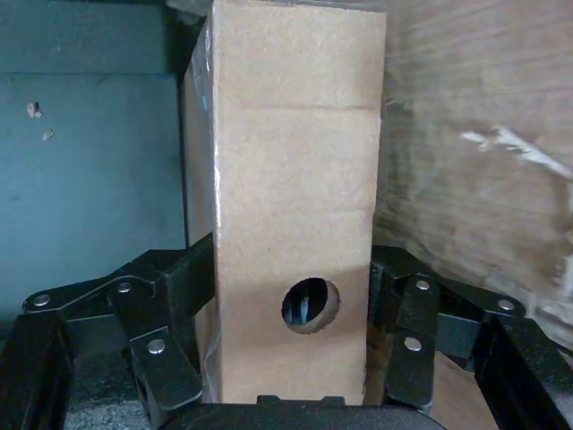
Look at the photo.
- the box at pixel (293, 179) camera distance: 4.7 inches
- sensor-to-point at (16, 234) distance: 9.5 inches
- Distance (the point at (157, 87), the box at pixel (293, 179)): 6.7 inches
- the point at (25, 182) depth estimate: 9.3 inches
- the point at (145, 41) depth estimate: 9.3 inches
- measured distance the point at (25, 182) to the point at (182, 376): 8.7 inches
